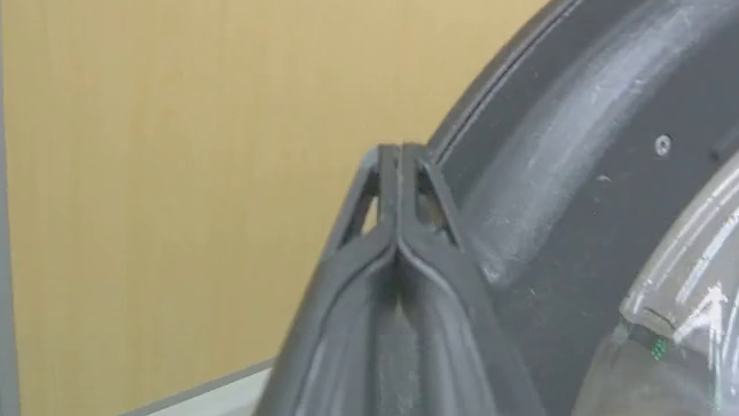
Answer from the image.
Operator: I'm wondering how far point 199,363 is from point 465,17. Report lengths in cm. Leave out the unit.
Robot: 67
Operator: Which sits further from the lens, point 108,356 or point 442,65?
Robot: point 442,65
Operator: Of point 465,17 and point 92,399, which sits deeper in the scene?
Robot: point 465,17
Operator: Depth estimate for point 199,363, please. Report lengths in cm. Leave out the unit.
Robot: 84
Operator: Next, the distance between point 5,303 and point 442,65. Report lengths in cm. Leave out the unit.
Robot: 68
